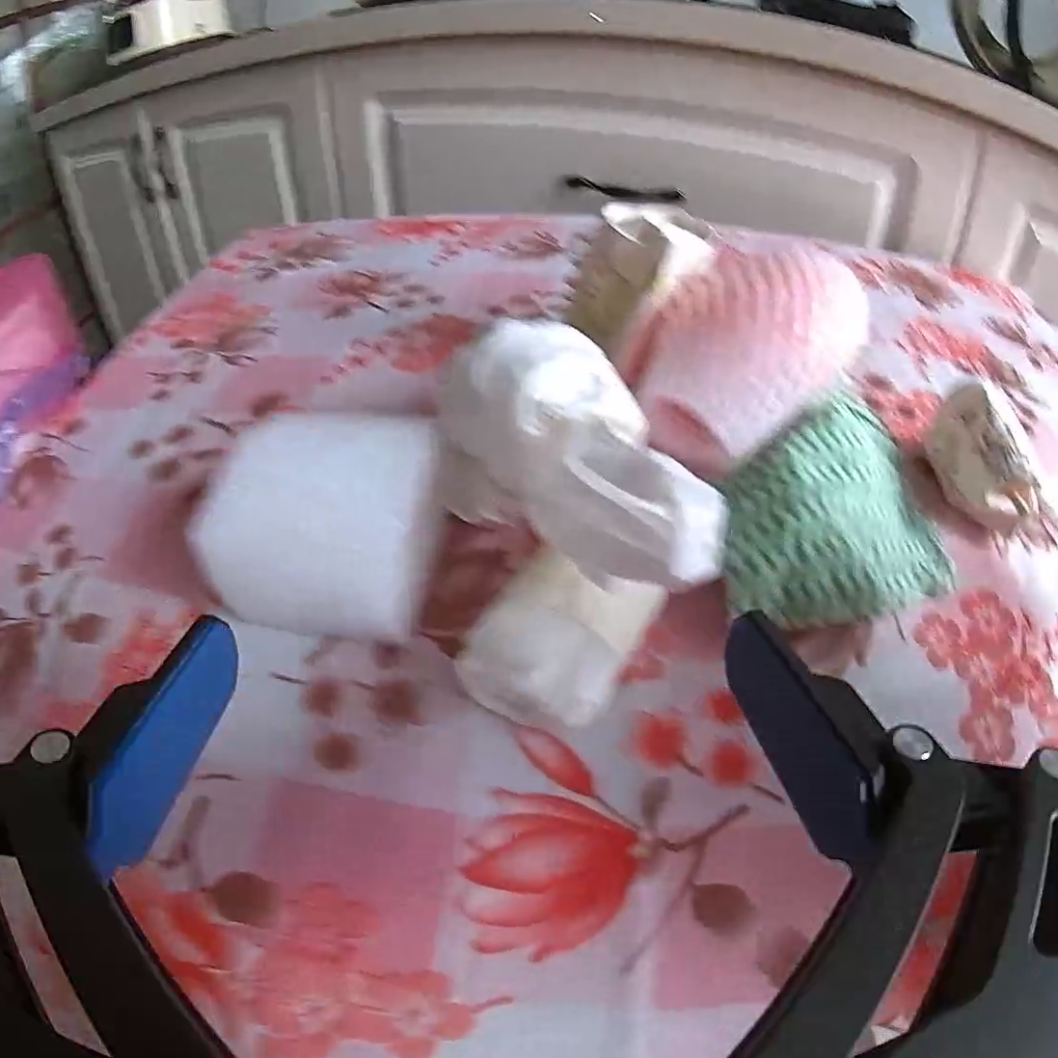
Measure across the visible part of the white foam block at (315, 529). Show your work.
Actual span ~ 7.4 cm
Opposite edges: (307, 635), (325, 413)
Span in the image = sqrt((325 - 307)**2 + (635 - 413)**2) = 223 px
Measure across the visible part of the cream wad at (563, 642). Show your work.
Actual span ~ 4.4 cm
Opposite edges: (492, 602), (621, 675)
Span in the image = sqrt((621 - 492)**2 + (675 - 602)**2) = 148 px
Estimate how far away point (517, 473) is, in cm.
16.3
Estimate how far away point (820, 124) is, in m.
0.440
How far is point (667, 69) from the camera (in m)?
0.470
